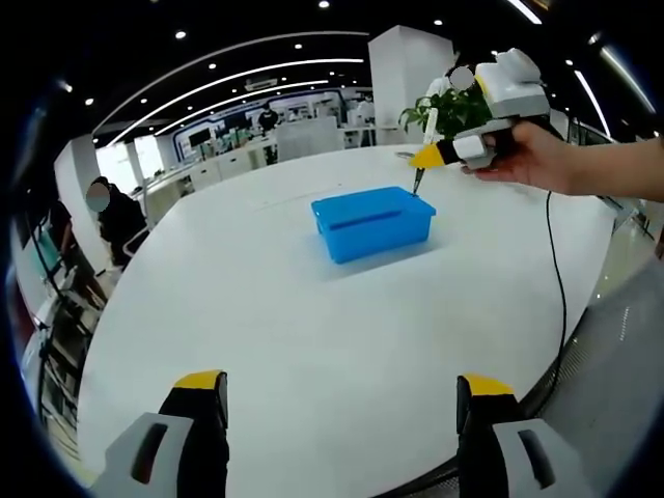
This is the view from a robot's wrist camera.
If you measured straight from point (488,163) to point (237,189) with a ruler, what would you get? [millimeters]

778 millimeters

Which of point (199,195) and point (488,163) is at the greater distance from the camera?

Point (199,195)

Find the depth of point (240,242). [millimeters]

394 millimeters

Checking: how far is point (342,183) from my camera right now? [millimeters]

578 millimeters

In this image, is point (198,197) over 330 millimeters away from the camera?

Yes

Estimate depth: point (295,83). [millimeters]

3558 millimeters

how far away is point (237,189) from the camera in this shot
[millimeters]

700 millimeters

